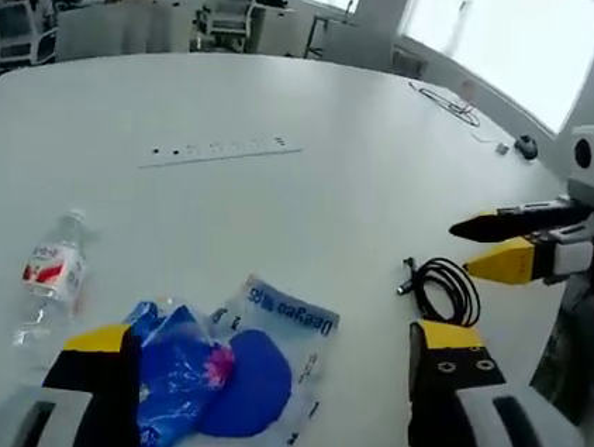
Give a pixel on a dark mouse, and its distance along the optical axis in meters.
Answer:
(525, 147), 1.158 meters

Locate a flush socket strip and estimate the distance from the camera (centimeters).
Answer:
(224,151), 47.2 centimeters

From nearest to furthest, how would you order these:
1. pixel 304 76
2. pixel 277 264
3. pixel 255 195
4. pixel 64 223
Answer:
1. pixel 64 223
2. pixel 277 264
3. pixel 255 195
4. pixel 304 76

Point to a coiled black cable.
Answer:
(439,285)

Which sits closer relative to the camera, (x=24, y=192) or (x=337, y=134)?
(x=24, y=192)

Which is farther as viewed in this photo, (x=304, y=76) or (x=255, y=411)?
(x=304, y=76)

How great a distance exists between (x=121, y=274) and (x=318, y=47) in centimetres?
332.7

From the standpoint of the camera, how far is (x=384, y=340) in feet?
1.021

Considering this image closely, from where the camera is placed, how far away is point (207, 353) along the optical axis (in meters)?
0.227

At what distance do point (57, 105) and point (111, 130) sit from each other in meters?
0.200

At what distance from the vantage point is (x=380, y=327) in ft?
1.056

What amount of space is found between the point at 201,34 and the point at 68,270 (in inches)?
127.90

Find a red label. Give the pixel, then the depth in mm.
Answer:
(49, 275), 189 mm

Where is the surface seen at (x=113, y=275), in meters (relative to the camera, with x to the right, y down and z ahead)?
(-0.192, 0.059, 0.268)

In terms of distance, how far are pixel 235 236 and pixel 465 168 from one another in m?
0.690

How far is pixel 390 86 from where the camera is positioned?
3.726ft

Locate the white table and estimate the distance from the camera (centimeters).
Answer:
(238, 102), 62.2 centimeters

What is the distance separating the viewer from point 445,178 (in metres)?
0.644

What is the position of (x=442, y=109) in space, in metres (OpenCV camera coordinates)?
(0.673, -0.498, 1.161)

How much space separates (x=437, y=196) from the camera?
569 millimetres

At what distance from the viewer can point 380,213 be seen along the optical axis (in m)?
0.473

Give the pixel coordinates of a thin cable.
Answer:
(451, 105)

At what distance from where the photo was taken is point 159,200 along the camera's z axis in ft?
1.177
